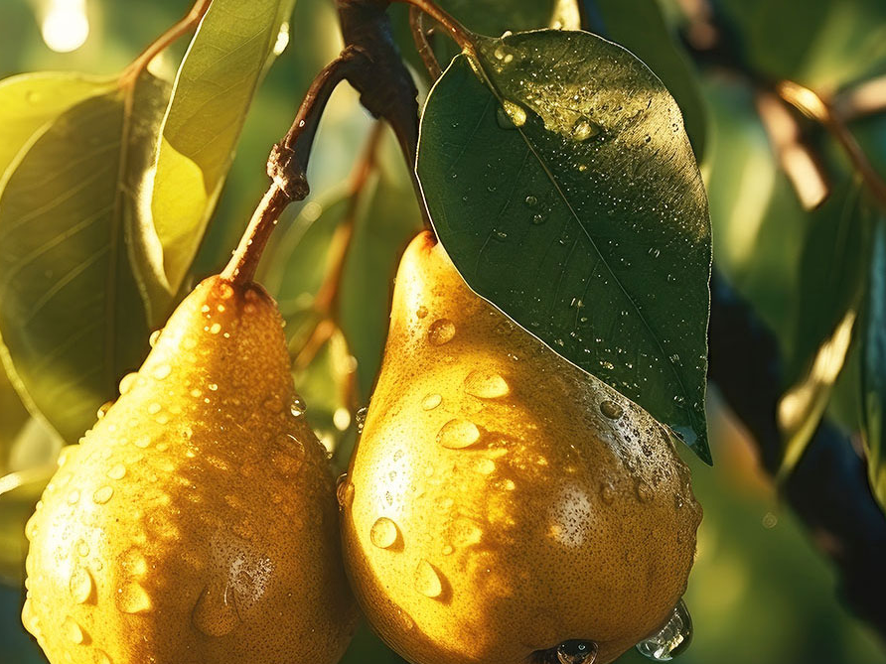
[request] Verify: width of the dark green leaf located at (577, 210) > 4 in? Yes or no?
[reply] no
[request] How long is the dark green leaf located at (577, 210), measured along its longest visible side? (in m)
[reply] 0.086 m
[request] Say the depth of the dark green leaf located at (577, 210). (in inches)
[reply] 13.6 in
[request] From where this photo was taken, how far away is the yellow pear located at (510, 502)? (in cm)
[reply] 34.6 cm
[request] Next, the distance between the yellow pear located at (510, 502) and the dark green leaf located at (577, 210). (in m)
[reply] 0.055 m
